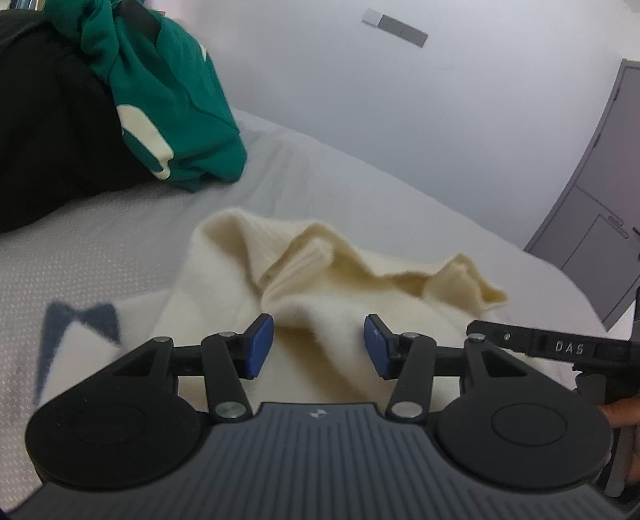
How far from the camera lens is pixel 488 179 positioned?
1324 mm

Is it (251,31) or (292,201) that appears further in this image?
(251,31)

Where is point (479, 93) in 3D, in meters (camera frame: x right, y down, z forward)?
(0.728, -0.746, 1.138)

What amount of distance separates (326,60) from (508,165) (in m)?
1.041

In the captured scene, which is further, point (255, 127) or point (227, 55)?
point (227, 55)

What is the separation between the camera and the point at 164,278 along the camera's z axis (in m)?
0.226

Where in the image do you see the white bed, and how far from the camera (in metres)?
(340,176), 0.524 metres

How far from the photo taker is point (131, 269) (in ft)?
0.709

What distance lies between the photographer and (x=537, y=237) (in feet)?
4.468

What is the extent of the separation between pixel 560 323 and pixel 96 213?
684 mm

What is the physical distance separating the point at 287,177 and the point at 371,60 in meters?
1.077

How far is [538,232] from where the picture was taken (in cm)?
136.2

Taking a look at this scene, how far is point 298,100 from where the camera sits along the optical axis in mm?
1298

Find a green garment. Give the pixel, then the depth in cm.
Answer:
(168, 100), 26.7 cm

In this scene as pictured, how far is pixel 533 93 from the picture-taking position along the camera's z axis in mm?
1059

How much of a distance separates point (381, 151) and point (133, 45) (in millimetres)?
1274

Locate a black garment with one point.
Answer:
(52, 132)

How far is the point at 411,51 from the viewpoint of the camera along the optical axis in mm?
1109

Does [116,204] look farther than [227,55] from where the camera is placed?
No

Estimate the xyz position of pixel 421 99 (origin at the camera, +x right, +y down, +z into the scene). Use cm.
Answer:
(44.6, -70.6, 121.3)

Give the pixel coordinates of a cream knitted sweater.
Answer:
[320, 276]

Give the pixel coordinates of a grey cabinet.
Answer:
(600, 224)
